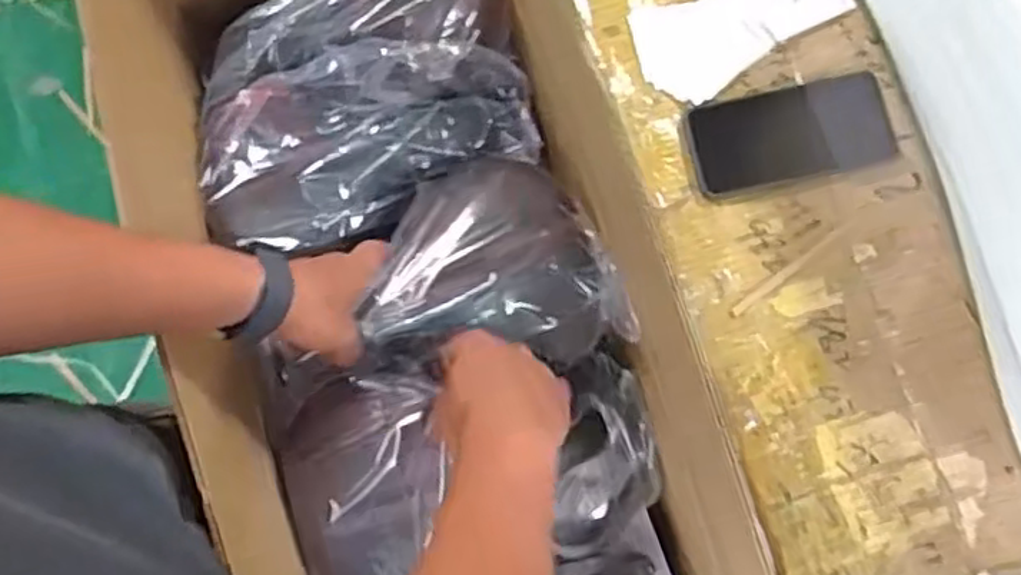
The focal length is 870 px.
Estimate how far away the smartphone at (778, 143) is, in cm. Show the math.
Edges: (692, 157), (887, 114)
Physical size across the view ≈ 16.6 cm
Apparent size = √((887 - 692)² + (157 - 114)²) = 200 px
Distance from the camera = focal length · physical size / apparent size = 870 · 16.6 / 200 = 72.2 cm
